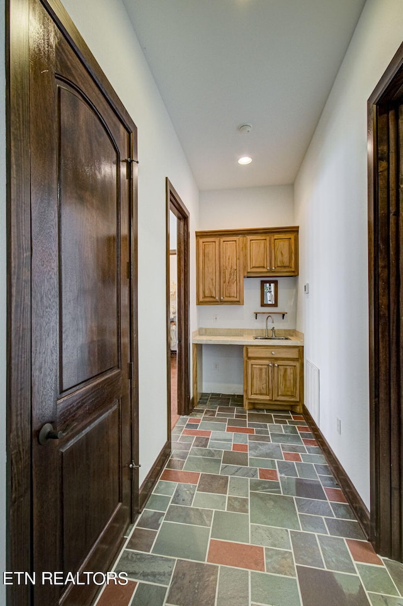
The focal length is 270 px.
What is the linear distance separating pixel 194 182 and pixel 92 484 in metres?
3.66

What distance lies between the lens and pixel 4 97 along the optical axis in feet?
2.48

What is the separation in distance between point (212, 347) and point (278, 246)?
68.5 inches

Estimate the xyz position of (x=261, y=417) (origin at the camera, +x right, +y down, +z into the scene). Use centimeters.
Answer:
(71, 136, 326)

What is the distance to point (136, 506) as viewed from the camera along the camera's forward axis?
65.6 inches

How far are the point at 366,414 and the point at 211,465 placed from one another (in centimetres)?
128

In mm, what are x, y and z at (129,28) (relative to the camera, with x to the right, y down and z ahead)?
(-433, -1649, 1637)

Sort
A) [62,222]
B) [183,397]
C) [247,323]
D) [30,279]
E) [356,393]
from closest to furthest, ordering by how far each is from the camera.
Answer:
[30,279] → [62,222] → [356,393] → [183,397] → [247,323]

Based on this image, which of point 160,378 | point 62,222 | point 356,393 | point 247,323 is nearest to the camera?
point 62,222

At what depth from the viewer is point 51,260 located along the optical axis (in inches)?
37.1

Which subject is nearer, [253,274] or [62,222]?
[62,222]

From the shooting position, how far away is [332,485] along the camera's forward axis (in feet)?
6.46

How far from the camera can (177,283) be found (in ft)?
10.8

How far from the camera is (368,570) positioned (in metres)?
1.34

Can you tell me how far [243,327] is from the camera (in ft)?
13.5

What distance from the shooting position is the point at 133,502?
164 centimetres

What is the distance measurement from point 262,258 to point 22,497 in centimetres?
350

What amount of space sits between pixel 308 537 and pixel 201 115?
325cm

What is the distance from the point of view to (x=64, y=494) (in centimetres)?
103

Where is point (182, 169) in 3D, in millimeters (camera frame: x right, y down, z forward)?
(-216, -1492, 3061)

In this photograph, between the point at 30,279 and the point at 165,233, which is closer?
the point at 30,279

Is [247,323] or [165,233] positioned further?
[247,323]

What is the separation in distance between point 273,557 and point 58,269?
1.74 metres
